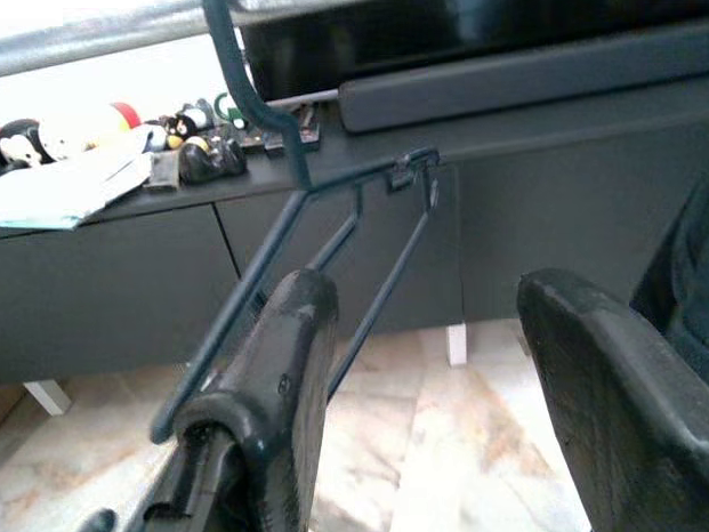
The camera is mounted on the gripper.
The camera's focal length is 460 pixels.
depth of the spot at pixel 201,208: 746 mm.
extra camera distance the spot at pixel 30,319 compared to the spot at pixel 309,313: 786 mm.
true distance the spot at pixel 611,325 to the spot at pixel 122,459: 1203 mm.
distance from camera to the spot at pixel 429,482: 860 mm.
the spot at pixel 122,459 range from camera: 1046 mm.
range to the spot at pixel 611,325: 70 mm.
